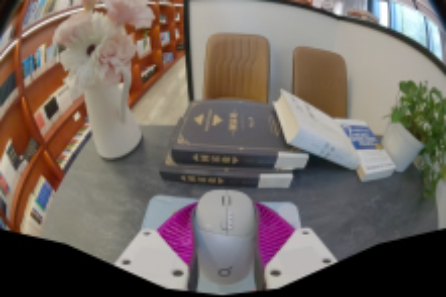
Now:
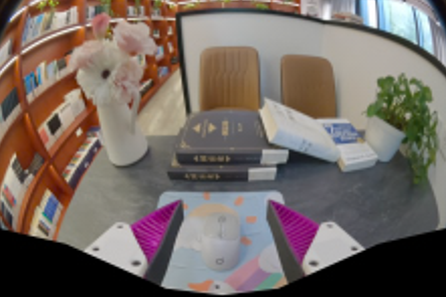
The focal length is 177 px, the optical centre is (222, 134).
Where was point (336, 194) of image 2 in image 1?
[353, 208]
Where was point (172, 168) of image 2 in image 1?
[166, 167]
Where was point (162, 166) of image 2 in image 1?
[155, 163]
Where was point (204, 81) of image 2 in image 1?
[210, 68]
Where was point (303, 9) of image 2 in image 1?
[316, 4]
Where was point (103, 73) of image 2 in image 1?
[89, 49]
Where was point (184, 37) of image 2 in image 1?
[191, 21]
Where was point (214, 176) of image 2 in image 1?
[217, 180]
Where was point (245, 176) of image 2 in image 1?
[254, 183]
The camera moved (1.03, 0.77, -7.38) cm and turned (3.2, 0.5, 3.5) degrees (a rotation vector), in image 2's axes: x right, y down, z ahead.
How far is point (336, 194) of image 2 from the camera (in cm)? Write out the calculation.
Match in image 1: (353, 208)
Lens distortion: too large to triangulate
Estimated depth: about 31.2 cm
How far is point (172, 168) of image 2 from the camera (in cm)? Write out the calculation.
Match in image 1: (166, 167)
Lens distortion: small
Without the rotation = (166, 167) rotated by (-3.2, -0.5, -3.5) degrees = (166, 181)
Disparity in y = 181 - 168 = 13 px
Pixels from centre = 181 - 134 = 47 px
Depth = (focal length * move down - pixels from centre * move ahead) / disparity = (177 * 0.77 - 47 * (-7.38)) / 13 = (136.29 - (-346.86)) / 13 = 483.15 / 13 = 37.2 cm
